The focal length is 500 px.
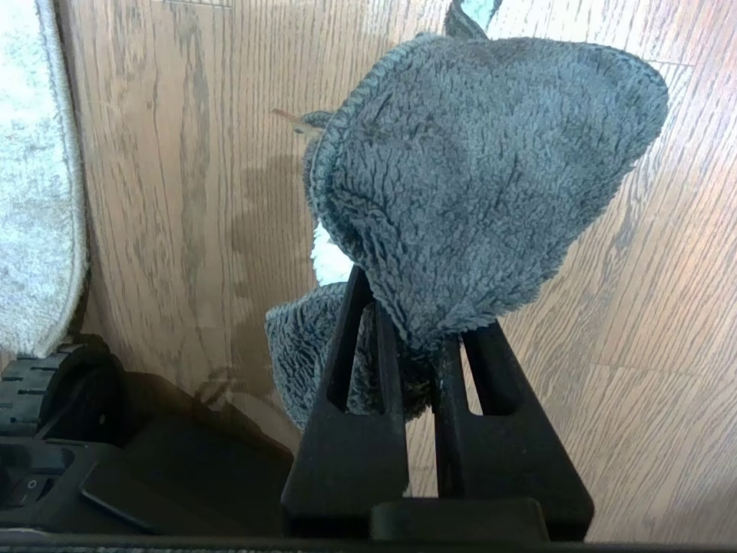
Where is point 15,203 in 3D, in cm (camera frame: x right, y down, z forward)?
(-32.4, -6.7, 44.6)

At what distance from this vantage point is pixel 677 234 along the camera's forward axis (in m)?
0.462

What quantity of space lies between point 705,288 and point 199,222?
0.498m

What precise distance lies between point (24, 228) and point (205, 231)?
16.6cm

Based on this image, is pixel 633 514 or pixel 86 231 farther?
pixel 633 514

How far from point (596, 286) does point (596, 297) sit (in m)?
0.012

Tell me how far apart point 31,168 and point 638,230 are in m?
0.556

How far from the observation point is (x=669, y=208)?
45.2 centimetres

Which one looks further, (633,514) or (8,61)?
(633,514)

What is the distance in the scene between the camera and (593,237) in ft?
1.521

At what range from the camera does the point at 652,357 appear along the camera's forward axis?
51.7 centimetres

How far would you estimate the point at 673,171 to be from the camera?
438 mm

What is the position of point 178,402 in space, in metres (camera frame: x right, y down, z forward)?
(-0.215, 0.141, 0.554)

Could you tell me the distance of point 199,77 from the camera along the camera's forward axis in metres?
0.414

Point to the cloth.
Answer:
(481, 177)

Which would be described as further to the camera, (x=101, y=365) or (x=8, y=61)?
(x=101, y=365)

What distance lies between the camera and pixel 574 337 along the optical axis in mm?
509

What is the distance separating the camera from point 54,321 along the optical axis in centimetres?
49.3
